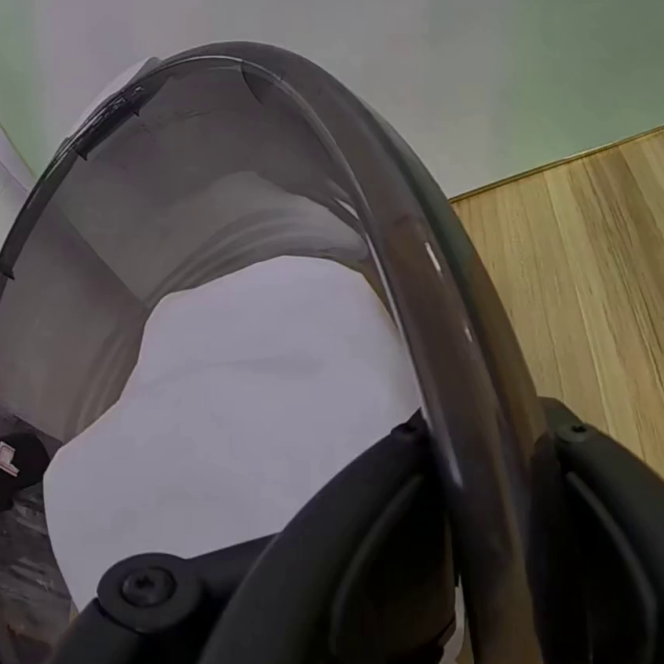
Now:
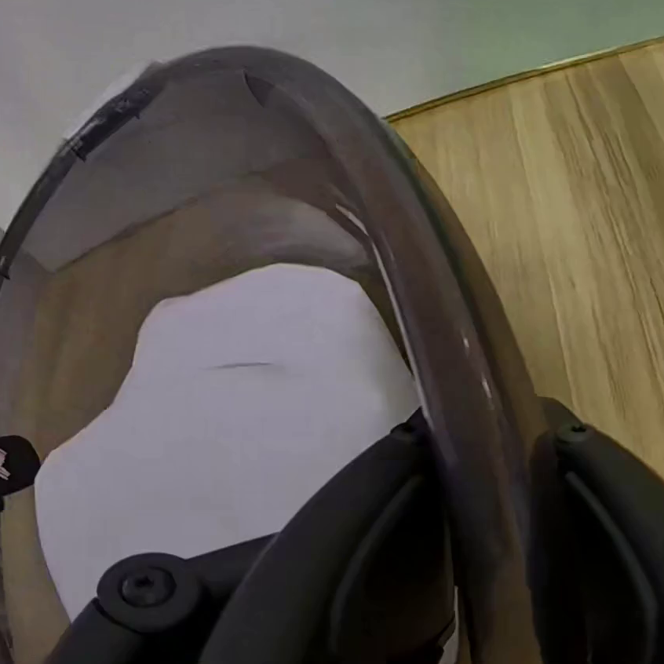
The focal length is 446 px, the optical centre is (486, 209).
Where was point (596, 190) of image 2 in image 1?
[603, 234]
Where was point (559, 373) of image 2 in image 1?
[583, 342]
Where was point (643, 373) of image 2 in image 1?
[634, 338]
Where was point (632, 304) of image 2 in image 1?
[626, 299]
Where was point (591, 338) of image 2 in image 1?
[602, 320]
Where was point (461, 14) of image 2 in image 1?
[512, 125]
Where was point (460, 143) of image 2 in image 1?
[514, 210]
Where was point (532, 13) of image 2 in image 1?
[558, 122]
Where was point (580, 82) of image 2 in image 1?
[592, 166]
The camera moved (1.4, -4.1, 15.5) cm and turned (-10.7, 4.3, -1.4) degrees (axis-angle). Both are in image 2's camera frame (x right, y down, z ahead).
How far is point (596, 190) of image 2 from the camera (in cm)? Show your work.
In image 1: (603, 234)
Lens distortion: small
Corrected for the turn = (603, 234) rotated by (10.7, -4.3, 1.4) degrees = (569, 153)
Disparity in y = 153 - 190 = -37 px
Pixels from centre = 153 - 209 = -56 px
Depth = (focal length × move down - pixels from centre × move ahead) / disparity = (446 × (-4.1) - (-56) × 15.5) / (-37) = (-1828.6 - (-868)) / (-37) = -960.6 / (-37) = 26.0 cm
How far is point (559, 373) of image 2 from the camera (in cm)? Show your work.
In image 1: (583, 342)
Lens distortion: too large to triangulate
Estimated depth ≈ 21.4 cm
